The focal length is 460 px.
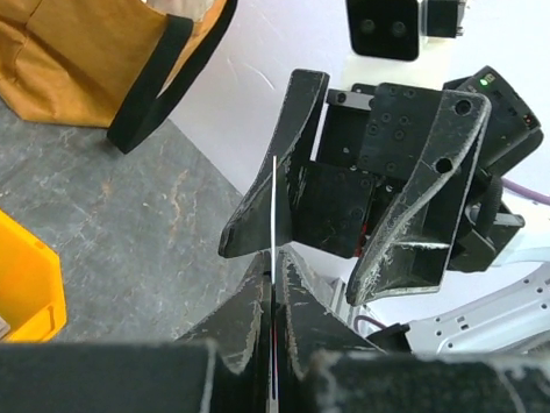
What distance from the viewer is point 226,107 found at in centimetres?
81.2

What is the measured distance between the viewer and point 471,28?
662mm

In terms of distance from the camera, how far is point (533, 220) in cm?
36.6

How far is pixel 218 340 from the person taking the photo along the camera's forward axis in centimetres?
7.9

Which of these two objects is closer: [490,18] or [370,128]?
[370,128]

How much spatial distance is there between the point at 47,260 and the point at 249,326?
0.314 meters

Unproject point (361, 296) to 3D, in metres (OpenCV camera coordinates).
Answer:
(0.033, 0.035, 0.177)

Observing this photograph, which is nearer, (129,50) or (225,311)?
(225,311)

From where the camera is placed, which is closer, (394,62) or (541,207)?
(394,62)

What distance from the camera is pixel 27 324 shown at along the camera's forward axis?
34.1 cm

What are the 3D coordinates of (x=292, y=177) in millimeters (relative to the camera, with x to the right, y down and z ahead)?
(9, -16, 249)

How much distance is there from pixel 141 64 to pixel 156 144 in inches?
8.66

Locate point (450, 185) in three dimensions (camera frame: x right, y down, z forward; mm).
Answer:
(88, -11, 228)

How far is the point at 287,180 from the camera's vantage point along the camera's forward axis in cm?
24.5

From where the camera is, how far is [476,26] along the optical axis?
2.163 feet

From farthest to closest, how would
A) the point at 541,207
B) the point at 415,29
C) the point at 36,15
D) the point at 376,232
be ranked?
the point at 36,15 → the point at 541,207 → the point at 415,29 → the point at 376,232

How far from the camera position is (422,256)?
0.234 meters

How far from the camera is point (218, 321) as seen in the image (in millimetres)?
89

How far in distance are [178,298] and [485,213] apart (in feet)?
1.164

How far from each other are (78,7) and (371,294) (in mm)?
454

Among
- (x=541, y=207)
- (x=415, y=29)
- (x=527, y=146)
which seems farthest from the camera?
(x=541, y=207)

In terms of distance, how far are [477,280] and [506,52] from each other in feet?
1.325

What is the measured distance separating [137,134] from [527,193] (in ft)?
1.545
